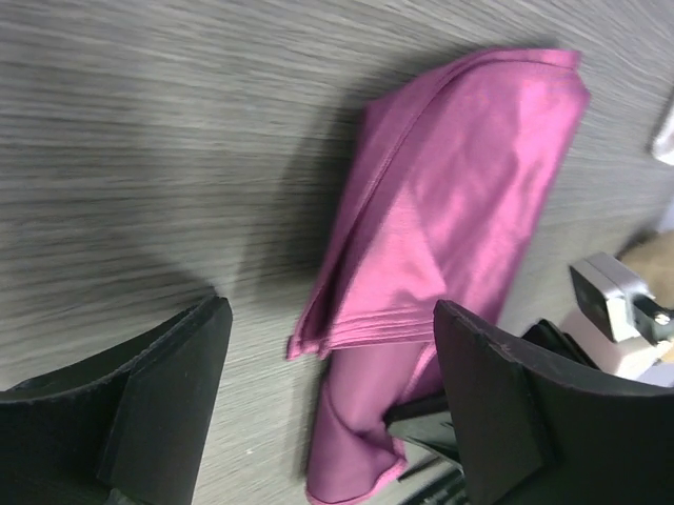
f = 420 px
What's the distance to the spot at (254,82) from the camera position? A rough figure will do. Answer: approx. 124 mm
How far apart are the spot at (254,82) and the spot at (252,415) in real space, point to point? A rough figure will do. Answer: approx. 145 mm
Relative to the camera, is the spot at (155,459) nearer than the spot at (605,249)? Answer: yes
